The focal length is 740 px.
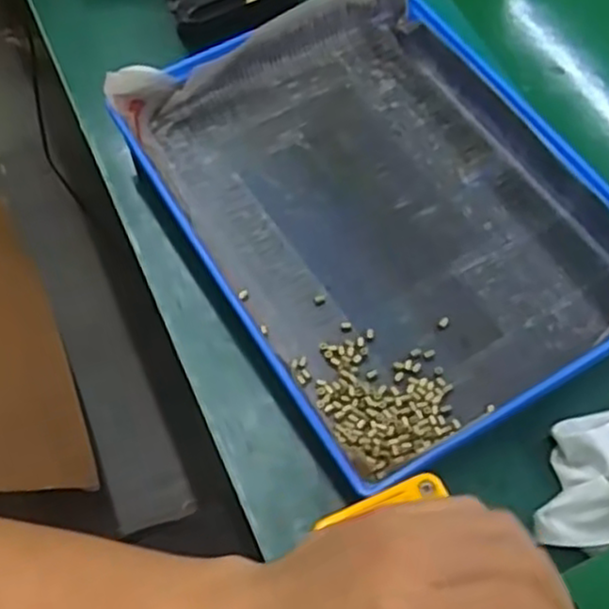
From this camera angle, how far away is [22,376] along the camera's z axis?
128.6cm

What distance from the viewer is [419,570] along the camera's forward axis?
255 mm

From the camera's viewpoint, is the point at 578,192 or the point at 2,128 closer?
the point at 578,192

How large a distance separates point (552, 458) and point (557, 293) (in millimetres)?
108

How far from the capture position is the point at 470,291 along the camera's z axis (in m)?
0.462

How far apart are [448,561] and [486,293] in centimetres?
23.6

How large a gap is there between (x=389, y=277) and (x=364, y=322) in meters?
0.036

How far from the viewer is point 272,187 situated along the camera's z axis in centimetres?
50.5

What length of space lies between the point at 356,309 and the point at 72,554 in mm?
210

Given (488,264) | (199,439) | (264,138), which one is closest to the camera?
(488,264)

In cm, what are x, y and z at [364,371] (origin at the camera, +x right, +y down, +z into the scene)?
(3.6, 3.9, 43.4)

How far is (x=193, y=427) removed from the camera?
4.126 ft

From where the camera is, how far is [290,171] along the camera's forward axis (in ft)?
1.688

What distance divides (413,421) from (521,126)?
23.1 centimetres

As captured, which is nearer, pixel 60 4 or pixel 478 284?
pixel 478 284

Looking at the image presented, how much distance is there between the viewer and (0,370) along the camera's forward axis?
1.276 m

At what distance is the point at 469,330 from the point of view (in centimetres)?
44.6

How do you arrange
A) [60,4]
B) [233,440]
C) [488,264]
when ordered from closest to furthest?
[233,440] < [488,264] < [60,4]

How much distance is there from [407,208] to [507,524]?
0.266 meters

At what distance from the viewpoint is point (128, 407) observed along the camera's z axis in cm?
128.5

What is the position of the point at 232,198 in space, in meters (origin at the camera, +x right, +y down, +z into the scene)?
(-0.048, -0.071, 0.504)

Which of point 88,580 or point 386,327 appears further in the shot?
point 386,327

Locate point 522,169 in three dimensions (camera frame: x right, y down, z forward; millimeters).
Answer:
(150, -92, 511)
